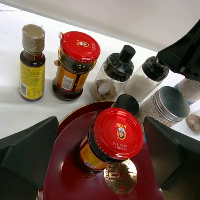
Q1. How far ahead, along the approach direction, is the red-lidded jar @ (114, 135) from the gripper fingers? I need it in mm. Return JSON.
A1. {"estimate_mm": 10}

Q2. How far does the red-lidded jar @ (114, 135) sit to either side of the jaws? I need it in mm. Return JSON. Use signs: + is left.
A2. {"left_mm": -16}

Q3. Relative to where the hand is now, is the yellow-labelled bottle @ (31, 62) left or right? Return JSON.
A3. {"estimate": "left"}

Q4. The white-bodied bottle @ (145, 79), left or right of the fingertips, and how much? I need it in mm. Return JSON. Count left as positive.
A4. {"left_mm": -97}

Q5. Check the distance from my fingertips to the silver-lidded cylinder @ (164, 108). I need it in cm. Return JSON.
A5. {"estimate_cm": 12.1}

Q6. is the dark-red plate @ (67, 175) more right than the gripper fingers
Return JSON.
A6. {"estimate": false}

